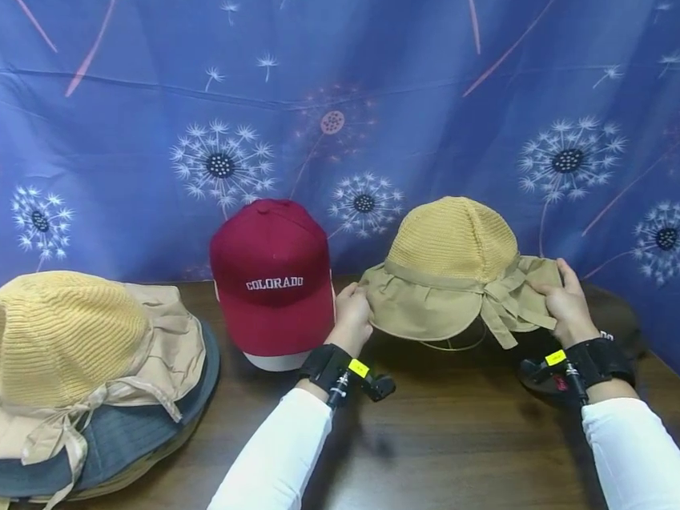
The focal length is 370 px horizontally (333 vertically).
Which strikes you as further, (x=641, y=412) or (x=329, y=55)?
(x=329, y=55)

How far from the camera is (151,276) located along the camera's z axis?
77.8 cm

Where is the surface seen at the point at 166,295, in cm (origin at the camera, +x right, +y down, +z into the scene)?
(-29.3, 7.6, 61.8)

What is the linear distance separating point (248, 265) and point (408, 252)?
22.8 cm

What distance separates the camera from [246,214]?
518 mm

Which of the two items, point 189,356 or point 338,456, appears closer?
point 338,456

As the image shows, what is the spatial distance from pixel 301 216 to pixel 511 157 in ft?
1.436

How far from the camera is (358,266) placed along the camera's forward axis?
829 millimetres

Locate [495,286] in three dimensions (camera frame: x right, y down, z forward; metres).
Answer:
(0.214, 0.049, 0.519)

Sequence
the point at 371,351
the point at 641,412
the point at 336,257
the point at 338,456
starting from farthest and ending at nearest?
the point at 336,257 → the point at 371,351 → the point at 338,456 → the point at 641,412

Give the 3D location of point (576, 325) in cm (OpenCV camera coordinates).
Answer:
(31.1, 10.3, 49.9)

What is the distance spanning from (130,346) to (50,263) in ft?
0.998

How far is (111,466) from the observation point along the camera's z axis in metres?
0.396

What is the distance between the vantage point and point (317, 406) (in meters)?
0.387

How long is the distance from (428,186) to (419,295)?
0.296m

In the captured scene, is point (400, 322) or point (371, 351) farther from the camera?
point (371, 351)

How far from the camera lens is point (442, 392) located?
1.818 feet

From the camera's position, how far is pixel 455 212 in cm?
52.8

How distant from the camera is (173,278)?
78.9 cm

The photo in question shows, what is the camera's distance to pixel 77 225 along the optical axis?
704 mm

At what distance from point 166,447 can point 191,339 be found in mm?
170

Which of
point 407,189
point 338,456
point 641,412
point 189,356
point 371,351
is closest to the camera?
point 641,412

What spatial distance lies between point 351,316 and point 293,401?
15.2cm
